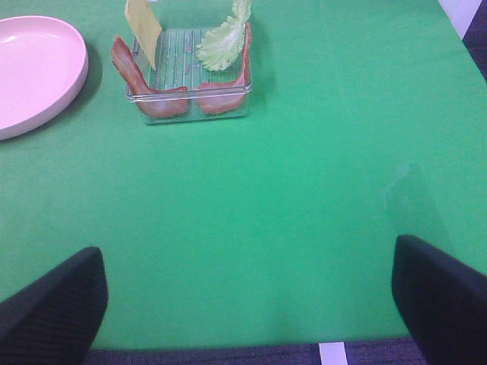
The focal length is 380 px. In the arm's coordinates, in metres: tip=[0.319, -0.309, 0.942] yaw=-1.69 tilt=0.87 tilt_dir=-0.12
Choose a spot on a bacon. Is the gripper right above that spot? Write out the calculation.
Bacon: at (122, 58)
Where the gripper would land: (238, 336)
Gap right in the picture ≈ -0.119 m
Gap up in the picture ≈ 0.260 m
Picture right, in the arm's axes = (cos(yaw), sin(yaw)) = (cos(-1.69), sin(-1.69)) = (-0.119, -0.993)
Picture up, in the arm's axes = (-sin(yaw), cos(yaw)) = (0.993, -0.119)
Move = gap right * picture right + gap up * picture up = -0.119 * (-0.119, -0.993) + 0.260 * (0.993, -0.119) = (0.272, 0.087) m
Goal = tip + move = (0.319, -0.309) + (0.272, 0.087) = (0.591, -0.222) m
Distance to move = sqrt(0.272^2 + 0.087^2) = 0.286 m
Lined up (within 0.02 m)? 0.286 >= 0.02, so no
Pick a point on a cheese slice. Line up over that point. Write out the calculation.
Cheese slice: at (144, 24)
Where the gripper would land: (238, 336)
Gap right in the picture ≈ -0.116 m
Gap up in the picture ≈ 0.360 m
Picture right, in the arm's axes = (cos(yaw), sin(yaw)) = (cos(-1.69), sin(-1.69)) = (-0.119, -0.993)
Picture up, in the arm's axes = (-sin(yaw), cos(yaw)) = (0.993, -0.119)
Move = gap right * picture right + gap up * picture up = -0.116 * (-0.119, -0.993) + 0.360 * (0.993, -0.119) = (0.371, 0.072) m
Goal = tip + move = (0.319, -0.309) + (0.371, 0.072) = (0.690, -0.237) m
Distance to move = sqrt(0.371^2 + 0.072^2) = 0.378 m
Lined up before moving (within 0.02 m)? 0.378 >= 0.02, so no
